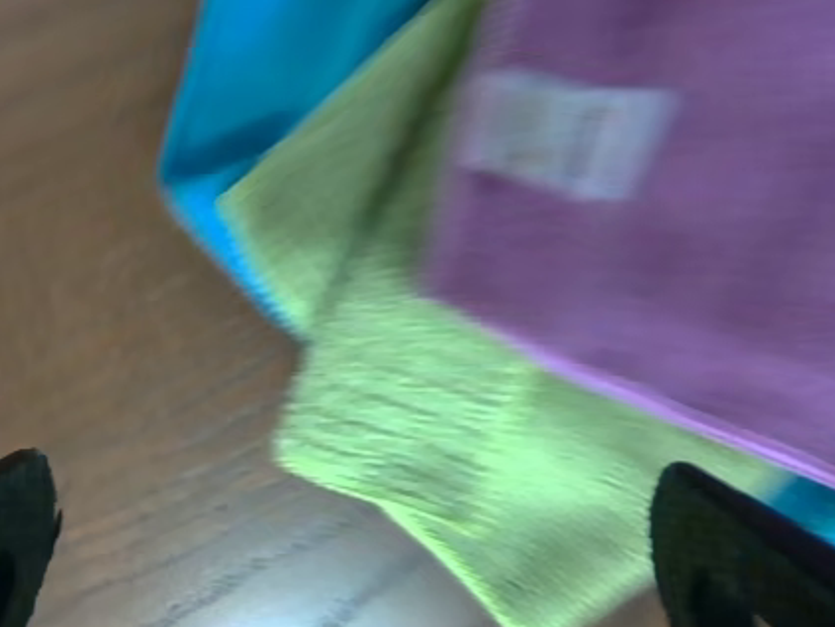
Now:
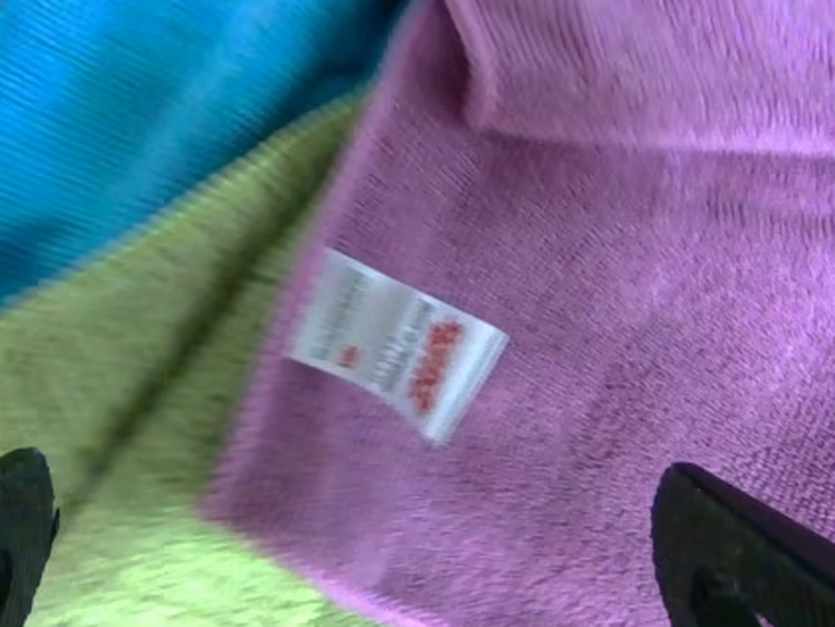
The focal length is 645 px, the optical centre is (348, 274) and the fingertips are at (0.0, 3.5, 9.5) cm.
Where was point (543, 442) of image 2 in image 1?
[734, 216]
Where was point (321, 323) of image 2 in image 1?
[490, 136]
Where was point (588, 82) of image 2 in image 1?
out of view
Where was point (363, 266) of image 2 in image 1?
[527, 81]
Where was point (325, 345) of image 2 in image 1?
[498, 154]
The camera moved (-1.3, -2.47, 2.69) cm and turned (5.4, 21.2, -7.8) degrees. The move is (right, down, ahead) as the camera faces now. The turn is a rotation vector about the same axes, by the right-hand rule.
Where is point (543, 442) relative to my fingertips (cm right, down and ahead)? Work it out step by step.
Match in image 1: (734, 216)
Lens distortion: small
Without the rotation = (734, 216) rotated by (-5.4, -21.2, 7.8) degrees = (458, 312)
Parallax in y = 312 - 442 = -130 px
Pixels from centre = 312 - 274 = 38 px
Depth = (focal length * move down - pixels from centre * move ahead) / parallax = (645 * (-2.47) - 38 * 2.69) / (-130) = (-1593.15 - 102.22) / (-130) = -1695.37 / (-130) = 13.0 cm
Right of the camera = (x - centre x) * depth / focal length = (543 - 348) * 13.0 / 645 = 3.9 cm
Down from the camera = (y - centre y) * depth / focal length = (442 - 274) * 13.0 / 645 = 3.4 cm
From the fingertips = (right, down, depth) - fingertips = (3.9, 3.4, 13.0) - (0.0, 3.5, 9.5) = (3.9, -0.1, 3.5) cm
If I closed now, would that point be between the fingertips? no
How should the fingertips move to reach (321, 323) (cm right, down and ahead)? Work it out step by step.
Match in image 1: (490, 136)
Lens distortion: small
Without the rotation = (490, 136) rotated by (-5.4, -21.2, 7.8) degrees = (261, 204)
Parallax in y = 204 - 323 = -119 px
Pixels from centre = 204 - 274 = -70 px
Depth = (focal length * move down - pixels from centre * move ahead) / parallax = (645 * (-2.47) - (-70) * 2.69) / (-119) = (-1593.15 - (-188.3)) / (-119) = -1404.85 / (-119) = 11.8 cm
Right of the camera = (x - centre x) * depth / focal length = (321 - 348) * 11.8 / 645 = -0.5 cm
Down from the camera = (y - centre y) * depth / focal length = (323 - 274) * 11.8 / 645 = 0.9 cm
From the fingertips = (right, down, depth) - fingertips = (-0.5, 0.9, 11.8) - (0.0, 3.5, 9.5) = (-0.5, -2.6, 2.3) cm
If I closed now, would that point be between the fingertips? no
